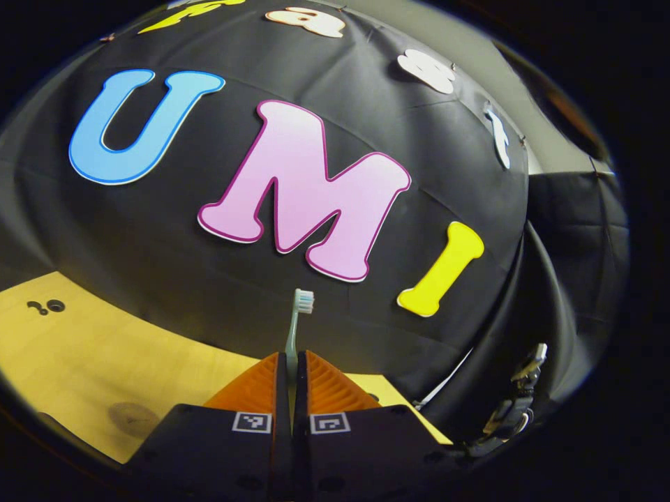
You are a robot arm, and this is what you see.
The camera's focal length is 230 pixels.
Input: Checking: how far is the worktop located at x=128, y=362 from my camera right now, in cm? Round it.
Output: 23 centimetres
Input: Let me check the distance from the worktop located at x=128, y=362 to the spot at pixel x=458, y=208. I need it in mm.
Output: 861 millimetres
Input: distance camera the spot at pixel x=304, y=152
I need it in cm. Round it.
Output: 38 centimetres
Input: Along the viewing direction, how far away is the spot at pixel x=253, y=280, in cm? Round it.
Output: 42 centimetres
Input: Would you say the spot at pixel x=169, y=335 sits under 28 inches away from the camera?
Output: yes
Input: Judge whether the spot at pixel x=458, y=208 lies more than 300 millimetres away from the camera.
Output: yes
